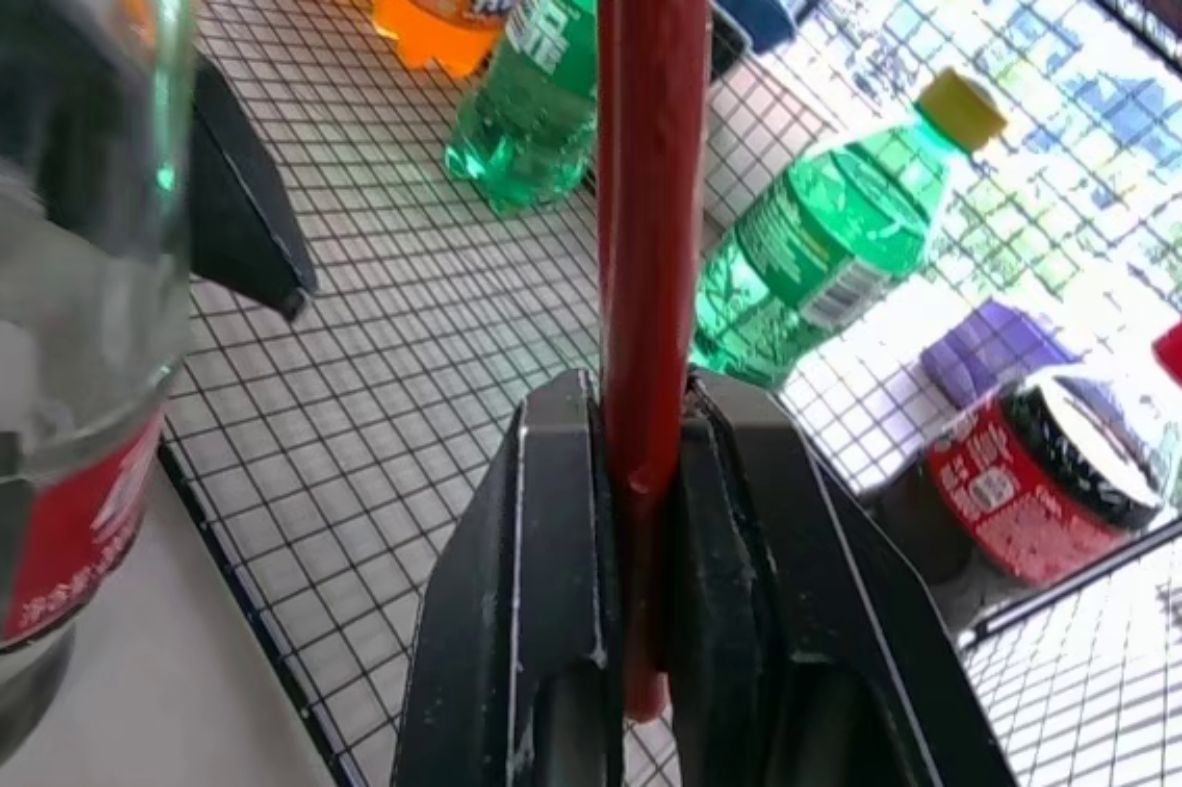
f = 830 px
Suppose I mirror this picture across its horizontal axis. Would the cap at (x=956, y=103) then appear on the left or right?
right
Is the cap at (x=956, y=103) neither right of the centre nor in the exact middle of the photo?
no
